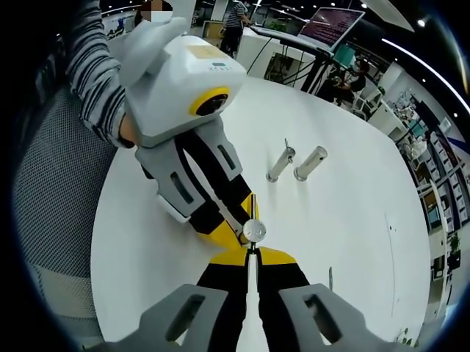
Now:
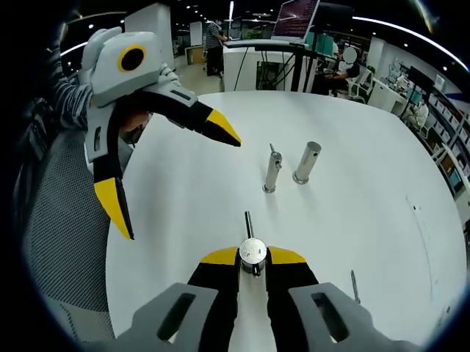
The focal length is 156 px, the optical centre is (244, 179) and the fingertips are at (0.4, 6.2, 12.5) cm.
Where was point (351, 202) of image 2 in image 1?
[339, 208]
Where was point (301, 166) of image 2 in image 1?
[304, 164]
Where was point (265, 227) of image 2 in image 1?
[265, 212]
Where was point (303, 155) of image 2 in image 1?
[309, 156]
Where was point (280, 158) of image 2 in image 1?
[294, 154]
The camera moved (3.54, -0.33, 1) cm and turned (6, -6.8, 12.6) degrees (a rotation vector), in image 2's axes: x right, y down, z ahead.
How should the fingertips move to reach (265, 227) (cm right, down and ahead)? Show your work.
In image 1: (265, 212)
Lens distortion: small
Corrected for the turn = (265, 212) rotated by (-6, 6.8, -12.6) degrees = (294, 223)
Parallax in x = 294 - 265 = 29 px
Pixels from centre = 294 - 244 = 50 px
Depth = (focal length × move right - pixels from centre × move ahead) / parallax = (156 × 3.54 - 50 × 1) / 29 = (552.24 - 50) / 29 = 502.24 / 29 = 17.3 cm
Right of the camera ≈ 2.4 cm
Down from the camera ≈ 5.6 cm
Offset = (right, down, depth) - fingertips = (2.4, 5.6, 17.3) - (0.4, 6.2, 12.5) = (2.0, -0.6, 4.8) cm
Is that point where the fingertips would close? no
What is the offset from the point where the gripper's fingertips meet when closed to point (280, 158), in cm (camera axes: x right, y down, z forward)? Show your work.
In image 1: (294, 154)
Lens distortion: small
Corrected for the turn = (294, 154) rotated by (-6, 6.8, -12.6) degrees = (309, 157)
Parallax in x = 309 - 280 = 29 px
Pixels from centre = 309 - 244 = 65 px
Depth = (focal length × move right - pixels from centre × move ahead) / parallax = (156 × 3.54 - 65 × 1) / 29 = (552.24 - 65) / 29 = 487.24 / 29 = 16.8 cm
Right of the camera ≈ 4.0 cm
Down from the camera ≈ -2.4 cm
Offset = (right, down, depth) - fingertips = (4.0, -2.4, 16.8) - (0.4, 6.2, 12.5) = (3.6, -8.6, 4.3) cm
Is that point where the fingertips would close? no
